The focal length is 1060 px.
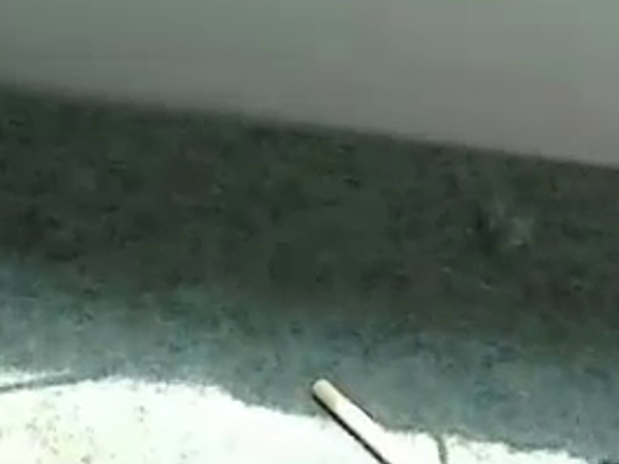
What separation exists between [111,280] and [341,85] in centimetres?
11.5

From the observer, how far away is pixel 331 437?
31.6 cm

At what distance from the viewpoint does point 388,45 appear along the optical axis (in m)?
0.386

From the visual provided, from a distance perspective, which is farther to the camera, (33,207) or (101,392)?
(33,207)

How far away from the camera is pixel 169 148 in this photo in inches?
15.46

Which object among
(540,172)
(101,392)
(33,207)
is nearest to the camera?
(101,392)

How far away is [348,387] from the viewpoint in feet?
1.083

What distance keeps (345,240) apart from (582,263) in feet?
0.297

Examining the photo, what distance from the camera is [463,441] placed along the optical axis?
324mm

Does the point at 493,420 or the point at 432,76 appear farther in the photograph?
the point at 432,76

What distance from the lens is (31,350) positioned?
0.319m

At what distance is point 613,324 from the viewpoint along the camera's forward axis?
370 mm

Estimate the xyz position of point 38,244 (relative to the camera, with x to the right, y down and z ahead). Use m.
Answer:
(-0.085, 0.005, 0.349)

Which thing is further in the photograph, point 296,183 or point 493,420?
point 296,183

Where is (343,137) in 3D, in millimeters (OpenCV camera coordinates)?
(13, -36, 415)

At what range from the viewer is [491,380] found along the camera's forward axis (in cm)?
34.3

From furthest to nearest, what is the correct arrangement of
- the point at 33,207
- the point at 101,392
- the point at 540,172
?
the point at 540,172 → the point at 33,207 → the point at 101,392

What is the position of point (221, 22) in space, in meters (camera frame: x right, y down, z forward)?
(-0.029, -0.070, 0.378)

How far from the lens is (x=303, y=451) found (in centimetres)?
31.1

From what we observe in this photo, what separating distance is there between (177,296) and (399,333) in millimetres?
73

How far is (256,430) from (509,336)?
9.9 centimetres

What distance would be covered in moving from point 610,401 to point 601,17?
135 mm

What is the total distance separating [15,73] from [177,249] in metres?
0.090
